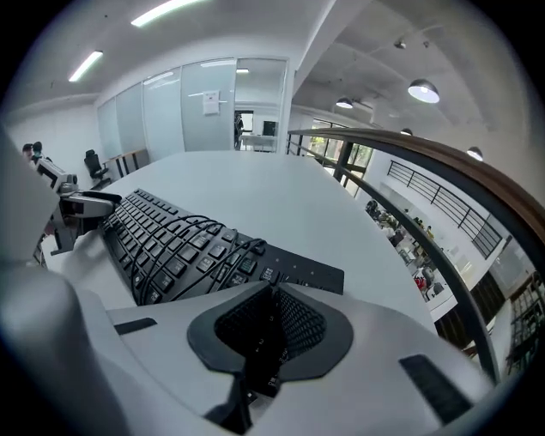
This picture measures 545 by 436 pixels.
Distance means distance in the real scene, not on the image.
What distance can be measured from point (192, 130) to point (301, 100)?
382.6cm

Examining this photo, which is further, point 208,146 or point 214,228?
point 208,146

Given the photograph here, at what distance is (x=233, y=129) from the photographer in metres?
2.11

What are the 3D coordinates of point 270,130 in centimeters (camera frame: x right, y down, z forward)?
(-5.4, -260.0, 345.0)

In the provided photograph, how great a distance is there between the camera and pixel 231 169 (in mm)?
459

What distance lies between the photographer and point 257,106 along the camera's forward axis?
12.184 ft

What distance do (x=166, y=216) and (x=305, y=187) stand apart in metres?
0.34

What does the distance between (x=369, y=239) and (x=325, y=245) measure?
0.10 m

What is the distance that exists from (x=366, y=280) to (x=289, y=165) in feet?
1.79

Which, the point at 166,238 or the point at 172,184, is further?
the point at 172,184

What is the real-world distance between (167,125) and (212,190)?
311.8cm

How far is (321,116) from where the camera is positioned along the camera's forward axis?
396.5 cm

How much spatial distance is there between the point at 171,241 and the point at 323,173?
1.846 feet

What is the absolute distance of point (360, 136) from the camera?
0.45m

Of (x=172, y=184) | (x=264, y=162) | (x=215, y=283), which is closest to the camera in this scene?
(x=215, y=283)

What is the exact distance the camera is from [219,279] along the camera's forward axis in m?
0.11

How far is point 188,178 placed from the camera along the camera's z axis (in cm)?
36.9

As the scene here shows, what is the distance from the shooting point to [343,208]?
29.2 cm

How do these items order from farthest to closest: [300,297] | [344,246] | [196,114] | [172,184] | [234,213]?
[196,114] → [172,184] → [234,213] → [344,246] → [300,297]

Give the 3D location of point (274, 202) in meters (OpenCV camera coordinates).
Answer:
(0.004, -0.033, 0.281)

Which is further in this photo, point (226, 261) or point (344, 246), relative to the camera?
point (344, 246)

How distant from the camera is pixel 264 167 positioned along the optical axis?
1.641ft

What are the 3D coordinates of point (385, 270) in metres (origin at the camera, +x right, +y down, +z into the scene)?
(0.172, 0.080, 0.152)
